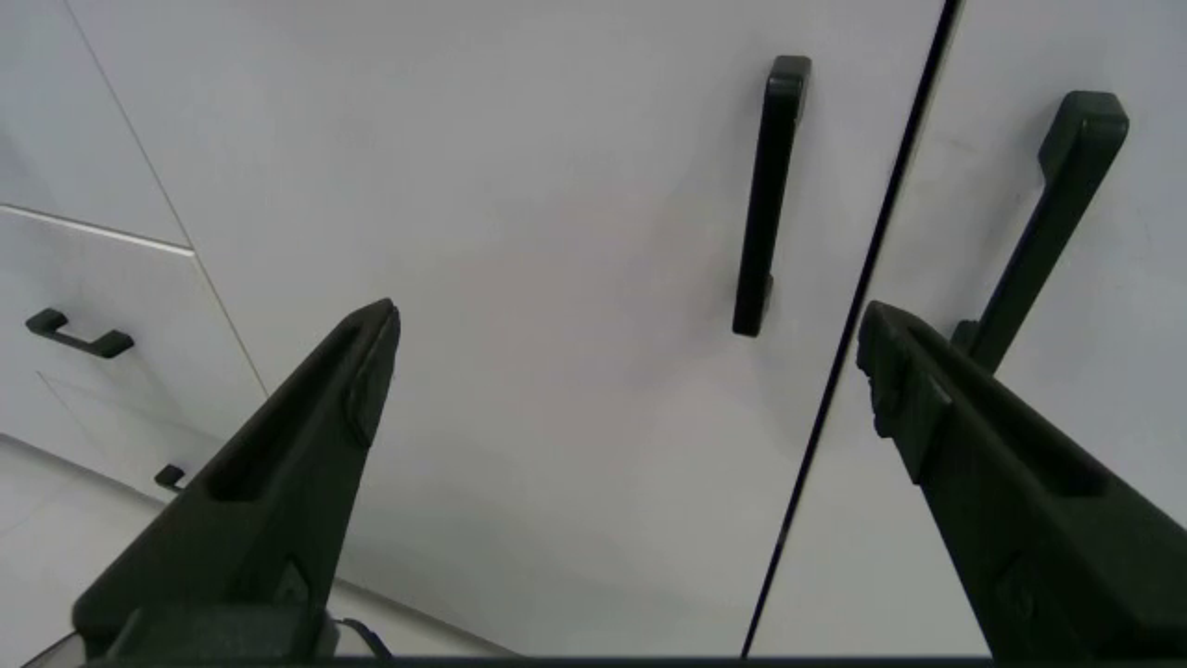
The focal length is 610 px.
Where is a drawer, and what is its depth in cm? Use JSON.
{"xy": [158, 401], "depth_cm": 57.7}
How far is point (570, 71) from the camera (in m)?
0.223
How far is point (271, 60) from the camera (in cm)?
27.3
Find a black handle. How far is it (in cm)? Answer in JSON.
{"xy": [785, 93], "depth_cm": 17.8}
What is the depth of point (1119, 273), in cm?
19.6
